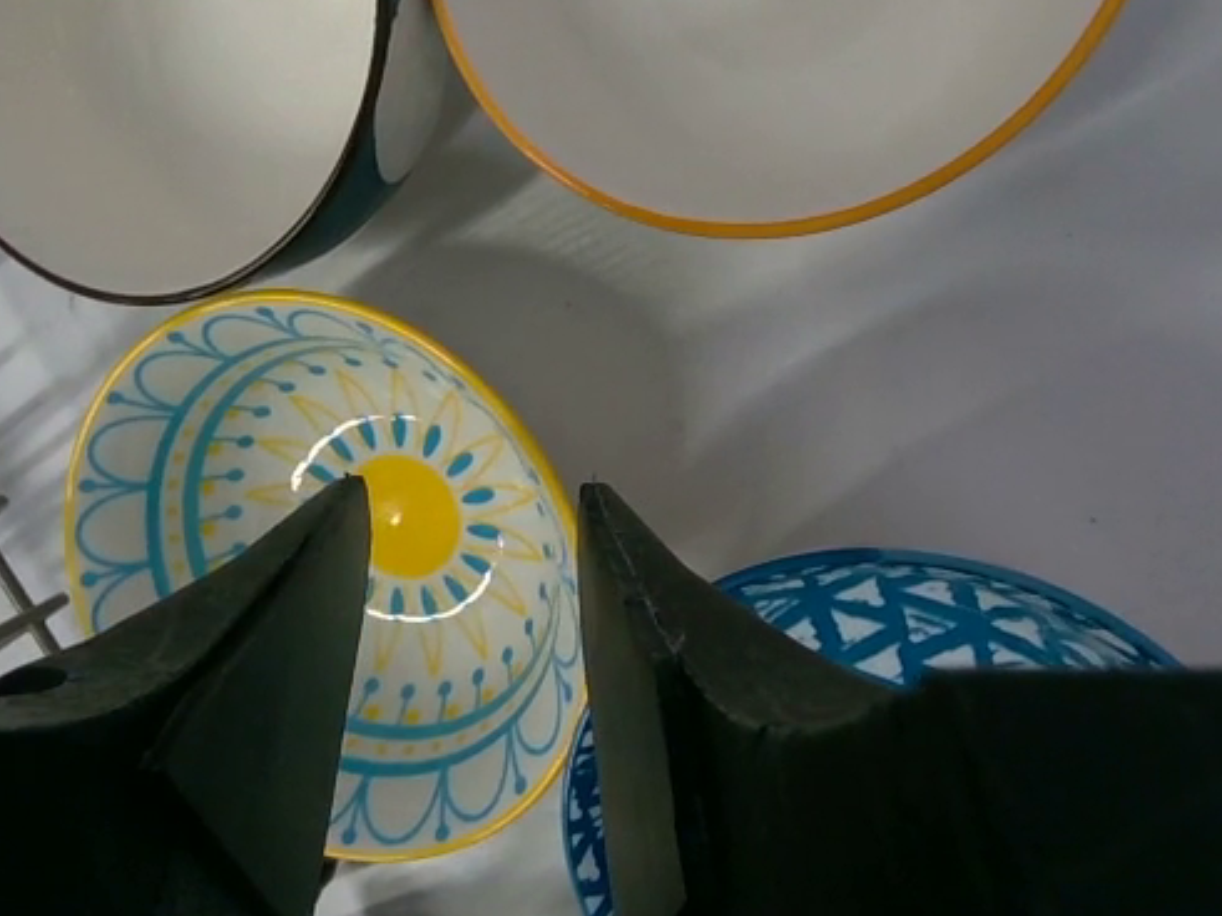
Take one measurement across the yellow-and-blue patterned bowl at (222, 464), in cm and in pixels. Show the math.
Physical size ≈ 12.1 cm
Edges: (122, 359), (566, 762)
Size in pixels = √((566 - 122)² + (762 - 359)²) = 600 px
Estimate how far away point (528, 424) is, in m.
0.233
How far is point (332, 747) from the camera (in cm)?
11.9
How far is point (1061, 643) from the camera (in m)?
0.180
